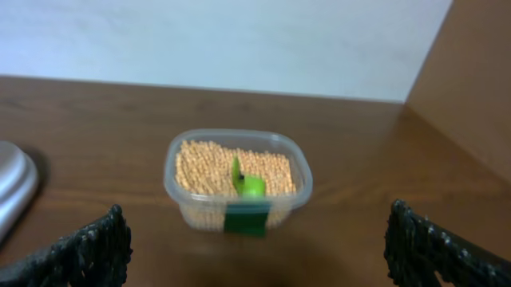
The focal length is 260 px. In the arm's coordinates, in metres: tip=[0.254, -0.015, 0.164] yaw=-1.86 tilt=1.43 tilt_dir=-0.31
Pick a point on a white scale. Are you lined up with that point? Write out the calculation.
White scale: pixel (18, 171)
Where the gripper would land if it went straight down: below the image
Error right in the image ~ -0.245 m
Error up in the image ~ 0.158 m
Image right, in the arm's axes = (cos(yaw), sin(yaw)) = (cos(-1.86), sin(-1.86)) = (-0.285, -0.958)
Image up, in the arm's axes = (-sin(yaw), cos(yaw)) = (0.958, -0.285)
Move = error right * image right + error up * image up = -0.245 * (-0.285, -0.958) + 0.158 * (0.958, -0.285) = (0.221, 0.190) m
Target = tip + move = (0.254, -0.015) + (0.221, 0.190) = (0.475, 0.175) m
Length of the move = sqrt(0.221**2 + 0.190**2) = 0.291 m
Lined up (within 0.02 m)? 0.291 >= 0.02, so no
